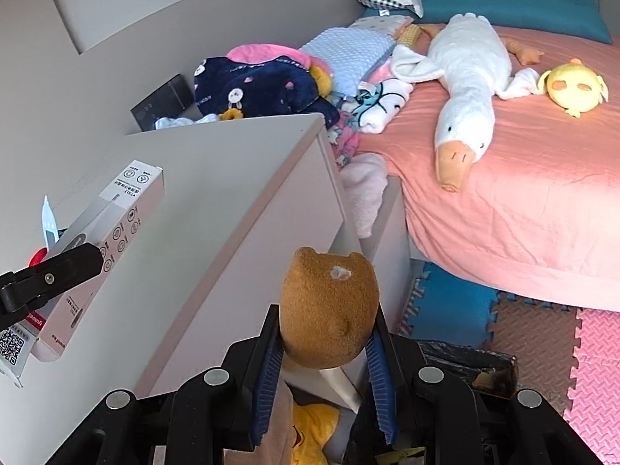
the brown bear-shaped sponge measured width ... 0.03 m
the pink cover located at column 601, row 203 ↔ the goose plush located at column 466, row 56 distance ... 0.54 m
